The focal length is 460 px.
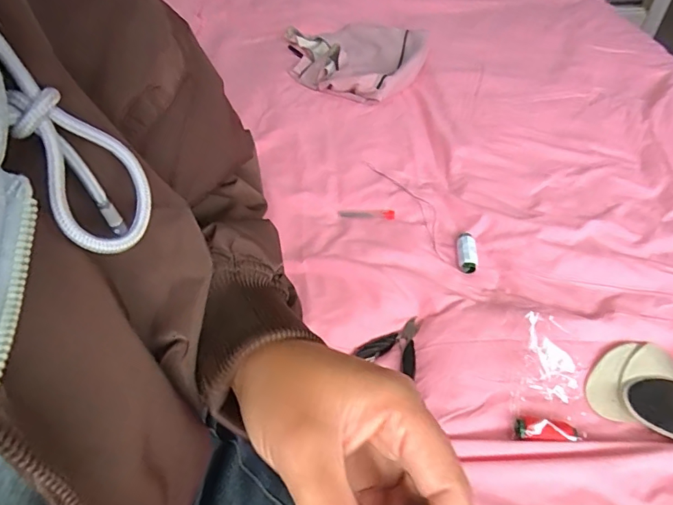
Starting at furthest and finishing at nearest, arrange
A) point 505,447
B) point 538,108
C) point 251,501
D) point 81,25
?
point 538,108 > point 505,447 > point 251,501 > point 81,25

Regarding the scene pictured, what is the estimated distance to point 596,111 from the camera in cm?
83.8

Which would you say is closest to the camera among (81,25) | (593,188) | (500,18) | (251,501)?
(81,25)

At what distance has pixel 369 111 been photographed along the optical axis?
86.8 centimetres

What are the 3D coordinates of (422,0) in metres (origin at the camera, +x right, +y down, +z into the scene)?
(0.226, -0.662, 1.203)

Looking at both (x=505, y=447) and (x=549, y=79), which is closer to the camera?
(x=505, y=447)

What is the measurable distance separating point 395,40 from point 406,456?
1044mm

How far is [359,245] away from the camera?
0.631 meters

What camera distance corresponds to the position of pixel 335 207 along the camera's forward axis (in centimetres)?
69.7

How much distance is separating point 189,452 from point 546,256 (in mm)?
533

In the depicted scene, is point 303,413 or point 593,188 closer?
point 303,413

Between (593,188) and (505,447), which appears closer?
(505,447)

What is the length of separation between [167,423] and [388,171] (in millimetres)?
607

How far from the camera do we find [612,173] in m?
0.728

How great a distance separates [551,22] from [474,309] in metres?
0.888

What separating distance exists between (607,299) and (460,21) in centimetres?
84.6

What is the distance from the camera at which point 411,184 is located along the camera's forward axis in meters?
0.725

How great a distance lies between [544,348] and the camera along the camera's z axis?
1.562 ft

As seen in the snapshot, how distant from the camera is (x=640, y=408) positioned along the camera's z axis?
45.6 cm

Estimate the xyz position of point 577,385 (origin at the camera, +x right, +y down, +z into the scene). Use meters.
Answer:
(0.248, 0.137, 0.472)

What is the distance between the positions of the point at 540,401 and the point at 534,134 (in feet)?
1.619

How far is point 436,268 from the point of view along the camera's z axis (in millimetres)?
614

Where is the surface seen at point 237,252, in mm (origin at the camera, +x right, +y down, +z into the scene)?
(-56, 0, 257)
